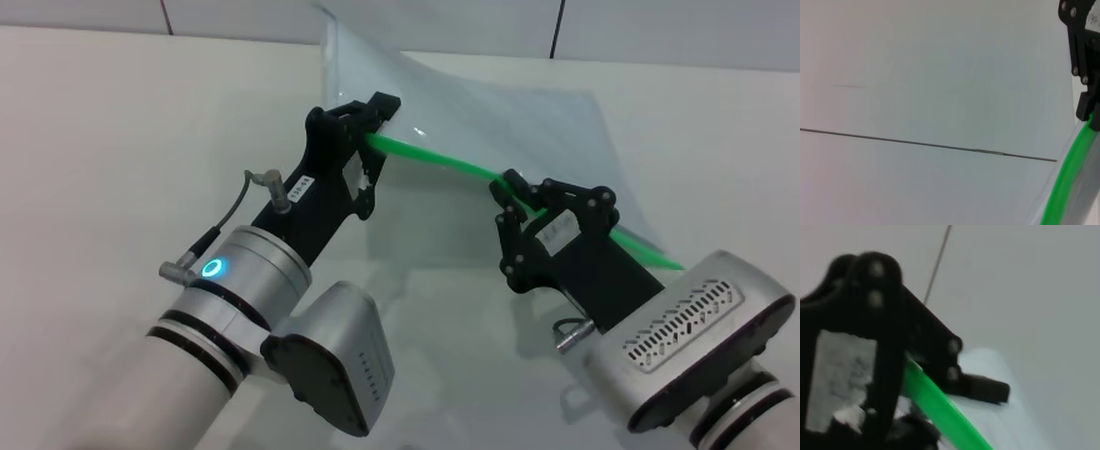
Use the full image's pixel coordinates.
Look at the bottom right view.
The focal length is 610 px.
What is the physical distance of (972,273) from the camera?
57.5 cm

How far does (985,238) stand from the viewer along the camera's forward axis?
0.571m

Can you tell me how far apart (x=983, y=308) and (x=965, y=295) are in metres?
0.026

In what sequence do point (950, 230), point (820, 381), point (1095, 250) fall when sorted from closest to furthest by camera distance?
point (820, 381), point (1095, 250), point (950, 230)

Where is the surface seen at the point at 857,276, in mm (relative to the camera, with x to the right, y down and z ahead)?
(-27, -18, 184)

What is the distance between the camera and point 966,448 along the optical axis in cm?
21.2

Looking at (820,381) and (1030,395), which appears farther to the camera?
(1030,395)

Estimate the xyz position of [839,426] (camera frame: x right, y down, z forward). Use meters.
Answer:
(-0.034, 0.028, 0.192)

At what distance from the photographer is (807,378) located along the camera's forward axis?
182 mm

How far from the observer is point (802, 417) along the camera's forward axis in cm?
18.4

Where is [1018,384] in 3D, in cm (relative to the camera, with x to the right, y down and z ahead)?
(5.9, 4.0, 52.8)

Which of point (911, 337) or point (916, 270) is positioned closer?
point (911, 337)

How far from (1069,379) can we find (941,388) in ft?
0.979

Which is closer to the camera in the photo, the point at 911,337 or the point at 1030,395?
the point at 911,337

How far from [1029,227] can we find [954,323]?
11.3 cm

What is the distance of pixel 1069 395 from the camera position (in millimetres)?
500

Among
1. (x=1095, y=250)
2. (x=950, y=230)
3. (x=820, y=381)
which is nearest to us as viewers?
(x=820, y=381)

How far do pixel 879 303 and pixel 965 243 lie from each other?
0.404 meters

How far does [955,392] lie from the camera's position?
22.6cm

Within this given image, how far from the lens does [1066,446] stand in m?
0.495

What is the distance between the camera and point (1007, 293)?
54.8 centimetres

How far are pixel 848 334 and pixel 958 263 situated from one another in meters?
0.408

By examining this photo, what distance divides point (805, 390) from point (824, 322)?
0.021m
